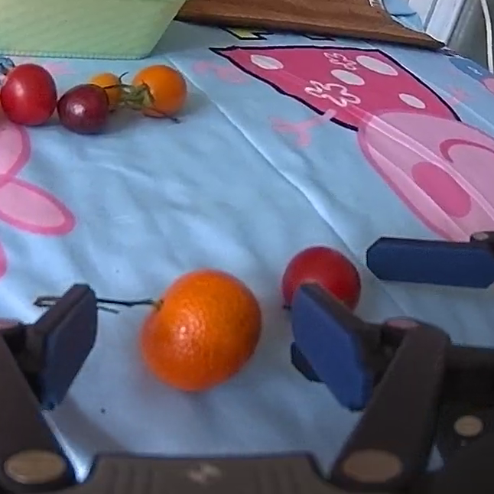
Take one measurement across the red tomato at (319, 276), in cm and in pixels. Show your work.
Actual span ≈ 2.8 cm
Edge pixels: (284, 275), (360, 279)
Span in the image = √((360 - 284)² + (279 - 275)²) = 76 px
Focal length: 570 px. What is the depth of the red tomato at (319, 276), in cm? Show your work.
Depth = focal length · actual span / span in the image = 570 · 2.8 / 76 = 21.0 cm
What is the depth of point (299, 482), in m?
0.055
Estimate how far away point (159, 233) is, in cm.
22.8
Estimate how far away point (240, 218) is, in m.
0.251
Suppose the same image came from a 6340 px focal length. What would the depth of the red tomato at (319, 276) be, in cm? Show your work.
Depth = focal length · actual span / span in the image = 6340 · 2.8 / 76 = 233.6 cm
